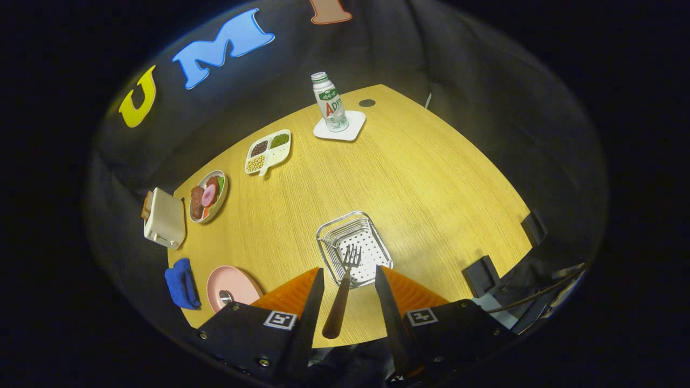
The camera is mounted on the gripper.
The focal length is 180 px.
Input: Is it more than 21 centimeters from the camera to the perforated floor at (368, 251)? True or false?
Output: True
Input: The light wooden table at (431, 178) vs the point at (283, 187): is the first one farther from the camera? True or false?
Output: False
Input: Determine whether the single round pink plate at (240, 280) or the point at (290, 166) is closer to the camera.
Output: The single round pink plate at (240, 280)
